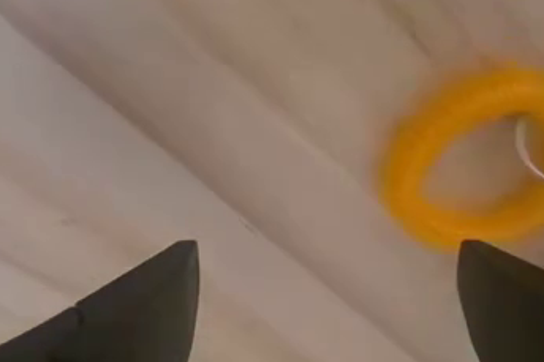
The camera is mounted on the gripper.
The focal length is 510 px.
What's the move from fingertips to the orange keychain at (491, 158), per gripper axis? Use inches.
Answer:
right 1.7 inches; up 0.5 inches; forward 1.2 inches
